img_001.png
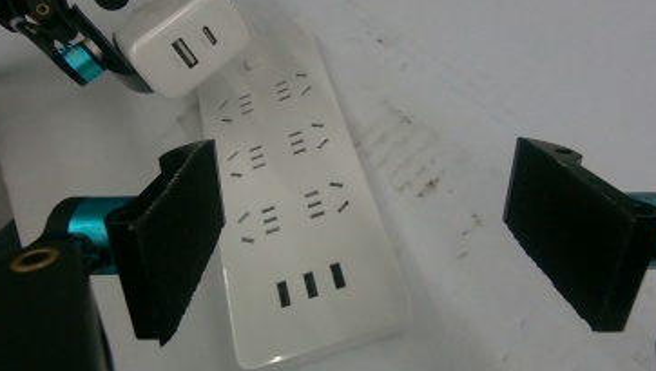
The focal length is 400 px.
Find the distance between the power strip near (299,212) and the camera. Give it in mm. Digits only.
209
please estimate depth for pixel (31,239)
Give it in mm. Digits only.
281
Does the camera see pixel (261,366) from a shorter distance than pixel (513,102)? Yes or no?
yes
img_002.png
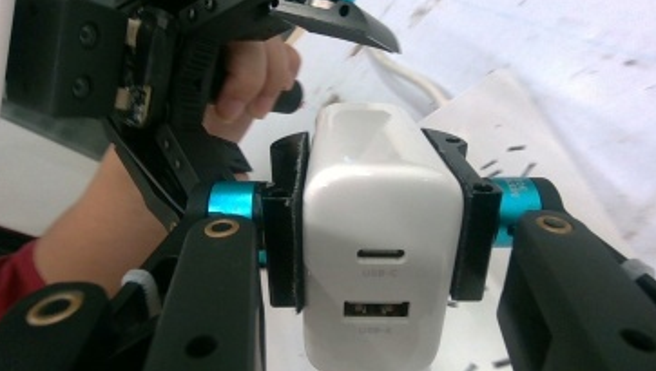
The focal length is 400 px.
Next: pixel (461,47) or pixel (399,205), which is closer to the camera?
pixel (399,205)
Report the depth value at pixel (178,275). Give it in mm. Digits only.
63
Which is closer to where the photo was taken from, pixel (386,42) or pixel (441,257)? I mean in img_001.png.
pixel (441,257)
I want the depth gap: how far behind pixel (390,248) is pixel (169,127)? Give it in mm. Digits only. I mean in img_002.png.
81
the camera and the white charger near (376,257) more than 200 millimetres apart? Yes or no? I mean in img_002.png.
no
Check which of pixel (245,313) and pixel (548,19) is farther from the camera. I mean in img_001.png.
pixel (548,19)
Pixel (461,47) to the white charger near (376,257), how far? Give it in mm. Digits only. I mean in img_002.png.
246
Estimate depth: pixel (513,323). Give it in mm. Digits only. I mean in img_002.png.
77
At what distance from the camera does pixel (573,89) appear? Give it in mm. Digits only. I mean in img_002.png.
206
